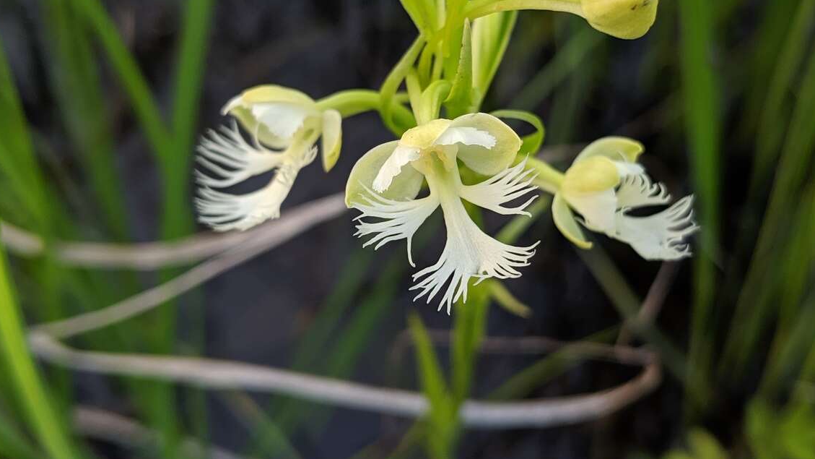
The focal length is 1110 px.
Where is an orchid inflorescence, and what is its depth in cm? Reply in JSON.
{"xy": [450, 47], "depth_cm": 14.7}
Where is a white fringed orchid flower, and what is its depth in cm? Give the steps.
Pixel: (445, 191)
Opposite edges: (402, 137), (502, 279)
Apparent span = √((502 - 402)² + (279 - 137)²) = 174 px
True span ≈ 2.5 cm
Depth = focal length · true span / apparent span = 1110 · 2.5 / 174 = 15.9 cm
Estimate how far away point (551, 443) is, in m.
0.30
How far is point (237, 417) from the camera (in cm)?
30.3
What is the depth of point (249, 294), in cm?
32.0
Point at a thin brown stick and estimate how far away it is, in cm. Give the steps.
Pixel: (345, 387)
Opposite edges: (35, 351), (651, 392)
Apparent span = √((651 - 35)² + (392 - 351)²) = 617 px
True span ≈ 13.8 cm
Depth = focal length · true span / apparent span = 1110 · 13.8 / 617 = 24.8 cm
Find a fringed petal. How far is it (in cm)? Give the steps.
Pixel: (660, 232)
Opposite edges: (616, 238), (696, 225)
Apparent span = √((696 - 616)² + (238 - 225)²) = 81 px
True span ≈ 1.3 cm
Depth = focal length · true span / apparent span = 1110 · 1.3 / 81 = 17.8 cm
